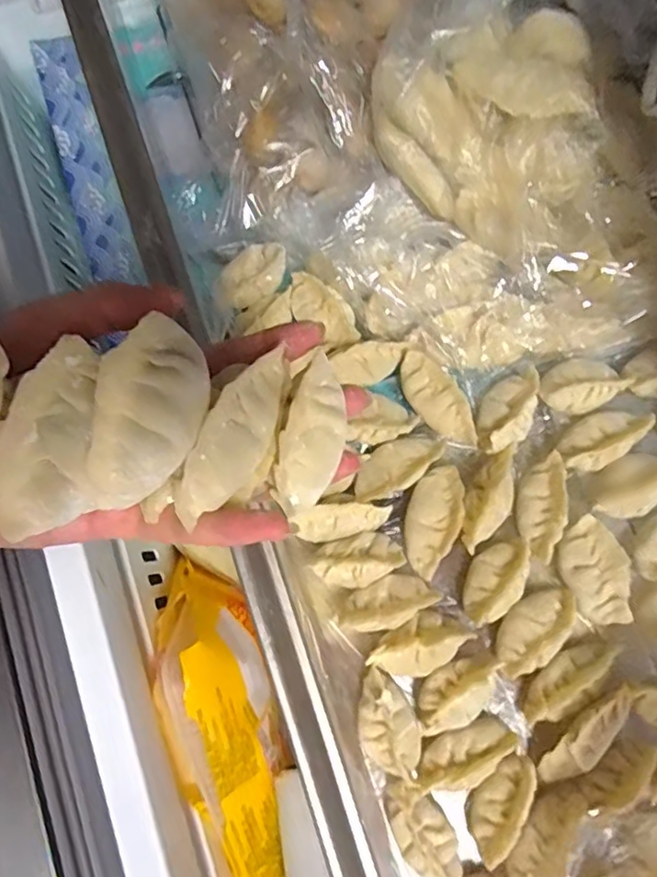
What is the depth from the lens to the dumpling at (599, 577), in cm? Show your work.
Edge pixels: (575, 522), (629, 624)
Actual size parallel to the image plane: about 6.4 cm
Apparent size = sqrt((629 - 575)^2 + (624 - 522)^2) = 115 px
Focal length: about 610 px
Distance = focal length * actual size / apparent size = 610 * 6.4 / 115 = 33.9 cm
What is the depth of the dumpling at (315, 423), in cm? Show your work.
Edge pixels: (335, 374), (287, 515)
Actual size parallel to the image plane: about 5.5 cm
Apparent size = sqrt((335 - 287)^2 + (515 - 374)^2) = 149 px
Distance = focal length * actual size / apparent size = 610 * 5.5 / 149 = 22.5 cm
